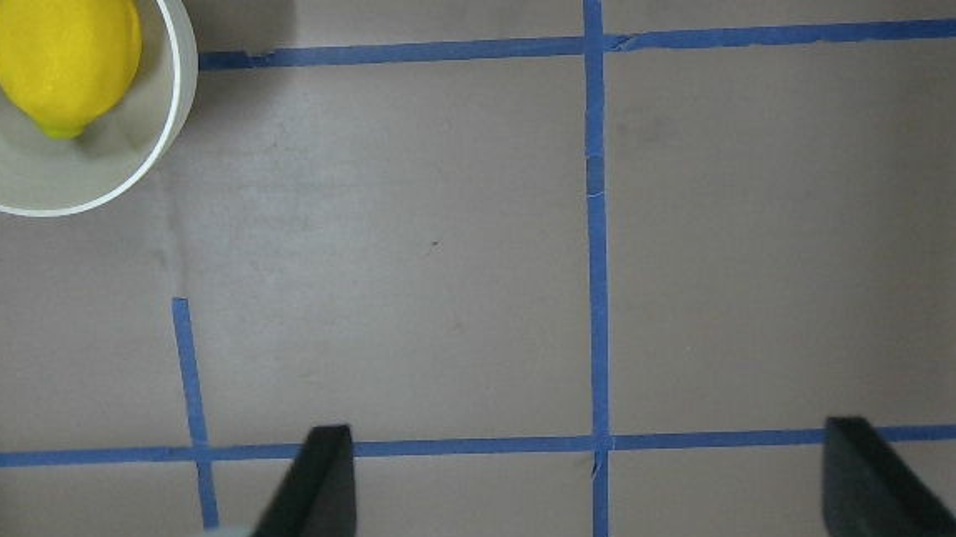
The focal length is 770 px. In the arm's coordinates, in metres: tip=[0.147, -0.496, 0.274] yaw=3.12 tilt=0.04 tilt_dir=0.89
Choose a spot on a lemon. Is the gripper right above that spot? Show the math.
Lemon: pixel (65, 40)
Where the gripper would land: (560, 192)
Error right in the picture ~ -0.232 m
Error up in the picture ~ 0.088 m
Picture right, in the arm's axes = (cos(yaw), sin(yaw)) = (cos(3.12), sin(3.12)) = (-1.000, 0.022)
Picture up, in the arm's axes = (-sin(yaw), cos(yaw)) = (-0.022, -1.000)
Move = error right * picture right + error up * picture up = -0.232 * (-1.000, 0.022) + 0.088 * (-0.022, -1.000) = (0.230, -0.093) m
New position = tip + move = (0.147, -0.496) + (0.230, -0.093) = (0.377, -0.589) m
Distance to move = sqrt(0.230**2 + (-0.093)**2) = 0.248 m
Lined up (within 0.02 m)? 0.248 >= 0.02, so no
